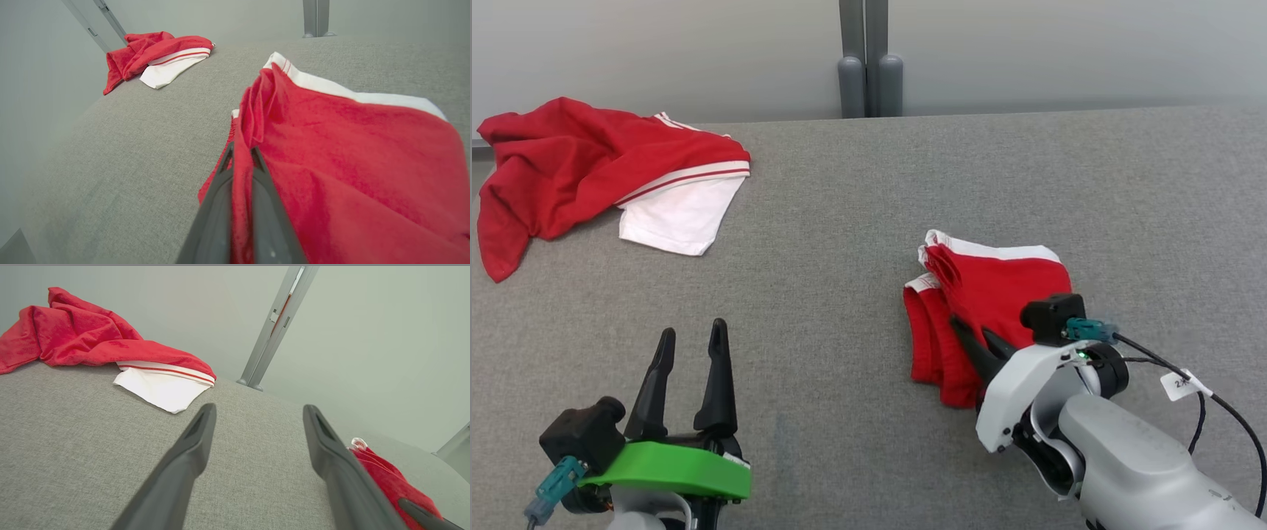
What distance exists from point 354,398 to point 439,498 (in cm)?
48.7

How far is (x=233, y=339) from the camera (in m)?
0.724

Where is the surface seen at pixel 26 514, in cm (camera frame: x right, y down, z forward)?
(-15.5, 8.7, 16.4)

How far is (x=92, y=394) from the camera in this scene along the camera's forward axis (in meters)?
0.284

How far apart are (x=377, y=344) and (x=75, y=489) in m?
0.845

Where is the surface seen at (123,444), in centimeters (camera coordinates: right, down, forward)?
(-11.7, 5.0, 23.8)

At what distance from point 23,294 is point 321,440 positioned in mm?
961

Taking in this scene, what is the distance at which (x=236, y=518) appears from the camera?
0.214 m

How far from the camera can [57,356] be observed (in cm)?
30.0

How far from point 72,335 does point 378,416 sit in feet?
3.273

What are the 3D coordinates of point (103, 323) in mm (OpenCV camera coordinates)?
(-211, -120, 365)

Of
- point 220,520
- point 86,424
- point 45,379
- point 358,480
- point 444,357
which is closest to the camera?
point 358,480

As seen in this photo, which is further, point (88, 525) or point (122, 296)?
point (122, 296)

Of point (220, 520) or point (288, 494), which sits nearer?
point (220, 520)

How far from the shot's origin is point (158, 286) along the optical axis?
2.141 feet

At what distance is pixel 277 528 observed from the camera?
0.715 feet

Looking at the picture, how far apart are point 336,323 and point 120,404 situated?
0.660 meters

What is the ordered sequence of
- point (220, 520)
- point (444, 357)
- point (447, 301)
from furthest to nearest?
point (444, 357) → point (447, 301) → point (220, 520)

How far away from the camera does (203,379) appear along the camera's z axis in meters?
0.394

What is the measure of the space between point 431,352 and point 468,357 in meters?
0.155

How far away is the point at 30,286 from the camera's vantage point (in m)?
0.667

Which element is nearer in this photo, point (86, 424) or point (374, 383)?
point (86, 424)

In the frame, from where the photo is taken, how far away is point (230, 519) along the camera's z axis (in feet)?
0.693
